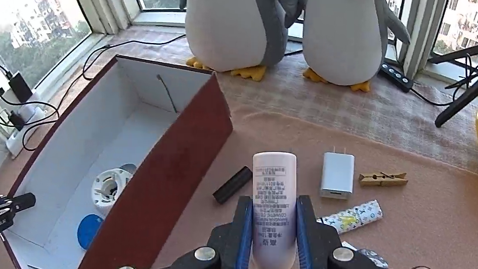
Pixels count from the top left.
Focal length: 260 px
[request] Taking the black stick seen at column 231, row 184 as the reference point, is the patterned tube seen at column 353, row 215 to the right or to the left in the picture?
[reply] right
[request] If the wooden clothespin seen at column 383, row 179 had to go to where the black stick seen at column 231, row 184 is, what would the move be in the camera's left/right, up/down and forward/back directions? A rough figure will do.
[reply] left: 18cm, down: 0cm and forward: 1cm
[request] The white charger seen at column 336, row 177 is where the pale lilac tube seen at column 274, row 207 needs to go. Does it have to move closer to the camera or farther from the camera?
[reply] farther
